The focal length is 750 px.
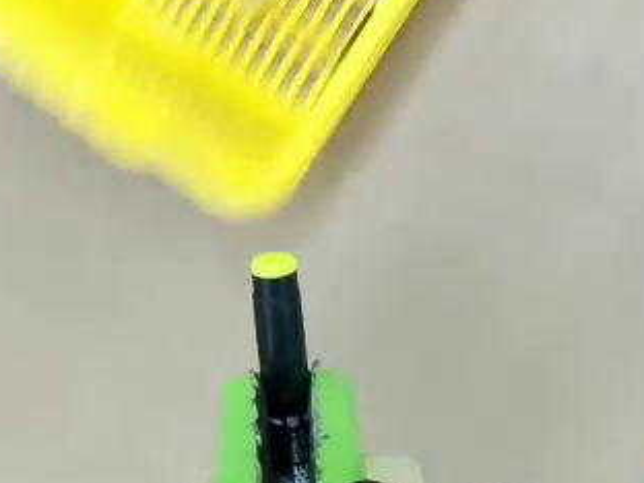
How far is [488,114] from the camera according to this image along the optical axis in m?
0.491

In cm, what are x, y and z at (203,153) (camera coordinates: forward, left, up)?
(34.4, 5.5, 4.1)

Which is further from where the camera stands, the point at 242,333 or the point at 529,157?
the point at 242,333

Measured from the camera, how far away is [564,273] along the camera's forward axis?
488 mm

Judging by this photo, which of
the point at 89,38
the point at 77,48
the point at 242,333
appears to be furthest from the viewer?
the point at 242,333

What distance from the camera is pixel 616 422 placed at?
48.5 centimetres

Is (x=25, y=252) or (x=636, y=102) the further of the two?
(x=25, y=252)

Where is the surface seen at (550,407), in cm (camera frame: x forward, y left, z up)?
(49.4, -15.9, -11.5)

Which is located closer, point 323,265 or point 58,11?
point 58,11

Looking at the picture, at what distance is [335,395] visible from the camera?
13.7 centimetres

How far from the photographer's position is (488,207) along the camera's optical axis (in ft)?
1.623

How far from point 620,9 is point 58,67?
14.39 inches

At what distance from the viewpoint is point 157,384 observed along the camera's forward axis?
547 mm

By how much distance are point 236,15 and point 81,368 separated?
0.295 metres

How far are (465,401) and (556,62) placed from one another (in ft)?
0.780

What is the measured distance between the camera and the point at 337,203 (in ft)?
1.686

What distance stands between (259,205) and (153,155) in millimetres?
55

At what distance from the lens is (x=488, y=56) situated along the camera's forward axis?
1.603 ft

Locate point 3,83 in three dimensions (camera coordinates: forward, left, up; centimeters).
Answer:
(55.7, 25.7, 12.7)

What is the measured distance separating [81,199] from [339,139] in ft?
0.668

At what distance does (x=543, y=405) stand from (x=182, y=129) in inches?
12.19

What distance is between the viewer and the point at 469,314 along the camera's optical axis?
50.1 cm

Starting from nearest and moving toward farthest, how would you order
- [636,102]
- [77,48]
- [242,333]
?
[77,48] < [636,102] < [242,333]
